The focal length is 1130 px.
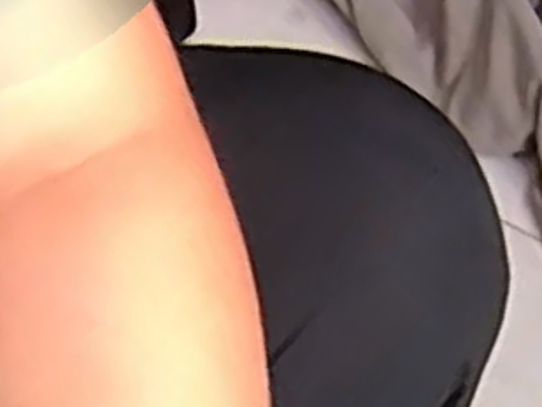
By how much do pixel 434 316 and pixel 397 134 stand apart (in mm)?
63

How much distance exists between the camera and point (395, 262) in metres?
0.386

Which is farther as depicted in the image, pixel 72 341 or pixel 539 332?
pixel 539 332

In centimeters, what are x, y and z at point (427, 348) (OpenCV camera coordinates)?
(5.3, 4.9, 38.7)

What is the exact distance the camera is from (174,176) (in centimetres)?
31.2

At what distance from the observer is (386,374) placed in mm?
396

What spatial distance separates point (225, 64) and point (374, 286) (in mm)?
94

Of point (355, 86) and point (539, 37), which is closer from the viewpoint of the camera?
point (355, 86)

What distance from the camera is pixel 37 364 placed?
0.286m

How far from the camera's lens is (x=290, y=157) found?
15.61 inches

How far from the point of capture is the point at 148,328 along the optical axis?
0.291 metres

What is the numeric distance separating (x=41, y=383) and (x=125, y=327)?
0.025 m

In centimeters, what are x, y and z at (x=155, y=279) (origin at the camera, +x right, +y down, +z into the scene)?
(-3.0, 2.0, 29.6)

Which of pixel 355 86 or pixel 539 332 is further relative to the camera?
pixel 539 332

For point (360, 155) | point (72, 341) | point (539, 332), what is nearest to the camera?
point (72, 341)

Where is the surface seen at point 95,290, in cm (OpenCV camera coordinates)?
(-4.3, 2.1, 28.3)

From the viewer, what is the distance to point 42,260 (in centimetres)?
28.4

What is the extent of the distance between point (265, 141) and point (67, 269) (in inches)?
5.24

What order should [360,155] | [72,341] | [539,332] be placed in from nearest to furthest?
[72,341] < [360,155] < [539,332]

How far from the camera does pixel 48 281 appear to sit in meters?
0.283

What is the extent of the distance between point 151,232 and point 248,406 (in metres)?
0.054

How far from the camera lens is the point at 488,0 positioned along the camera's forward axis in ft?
2.934

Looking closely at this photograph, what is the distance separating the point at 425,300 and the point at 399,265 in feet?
0.048
